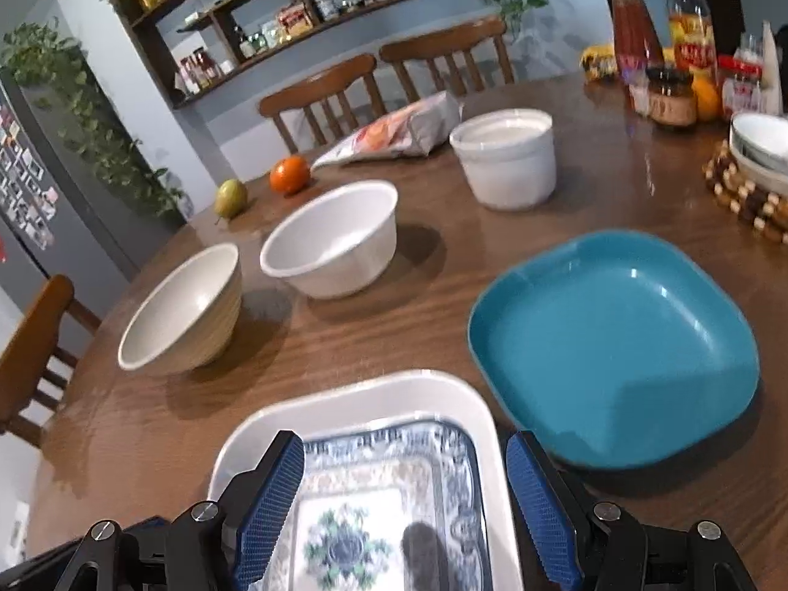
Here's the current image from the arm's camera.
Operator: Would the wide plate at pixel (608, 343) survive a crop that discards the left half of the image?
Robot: Yes.
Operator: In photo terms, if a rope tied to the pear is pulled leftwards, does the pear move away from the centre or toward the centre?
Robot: Away from the centre.
